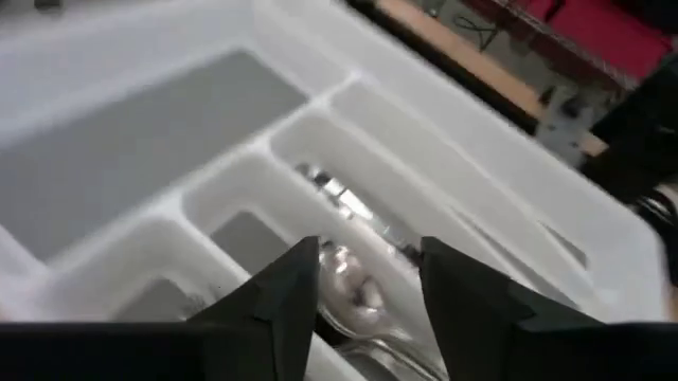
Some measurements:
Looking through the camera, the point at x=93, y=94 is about 22 cm away.
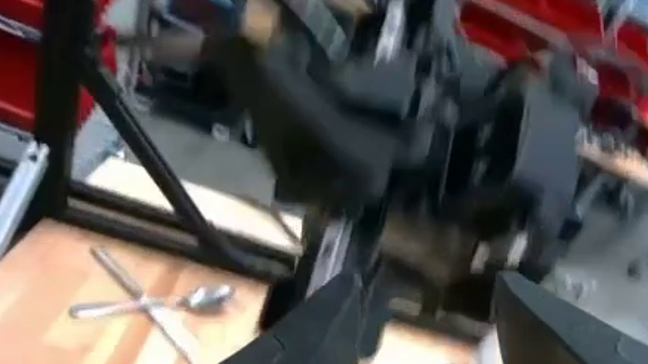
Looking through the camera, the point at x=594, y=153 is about 299 cm away.
